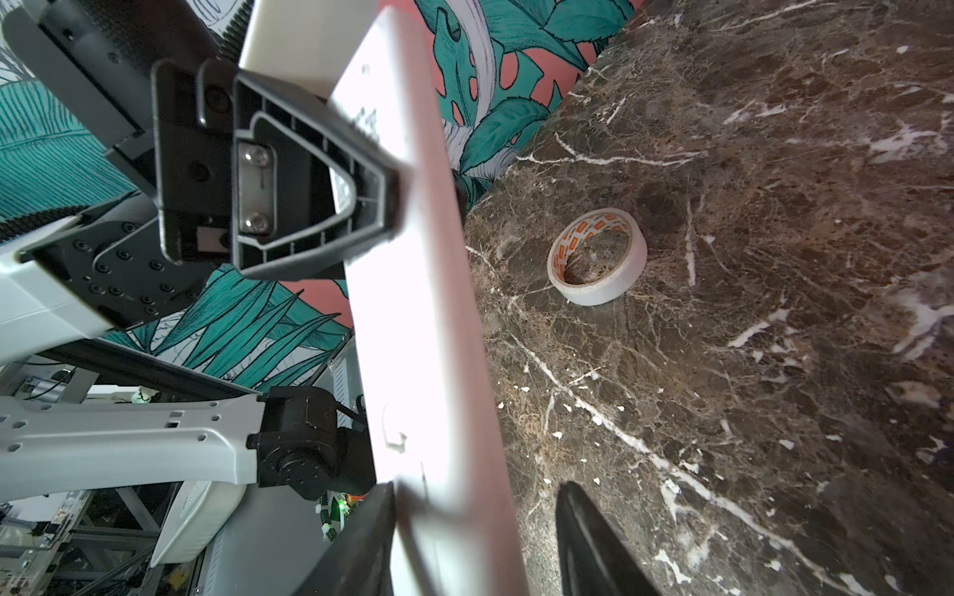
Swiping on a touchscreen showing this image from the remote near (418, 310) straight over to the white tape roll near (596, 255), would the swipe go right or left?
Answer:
Right
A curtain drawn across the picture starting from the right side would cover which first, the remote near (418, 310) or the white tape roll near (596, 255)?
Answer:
The white tape roll
